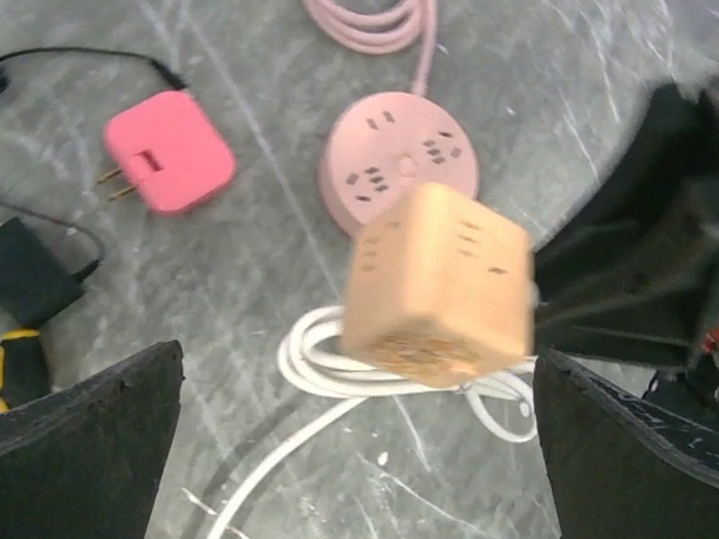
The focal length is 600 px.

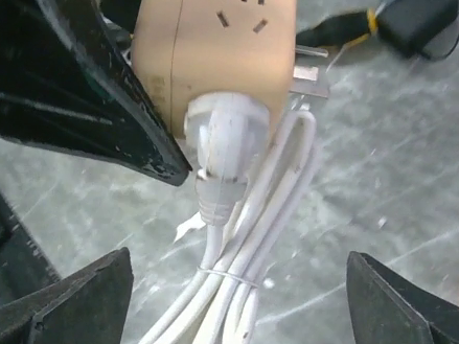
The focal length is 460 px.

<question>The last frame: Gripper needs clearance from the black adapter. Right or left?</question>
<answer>left</answer>
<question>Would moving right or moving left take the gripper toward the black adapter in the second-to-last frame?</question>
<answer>left</answer>
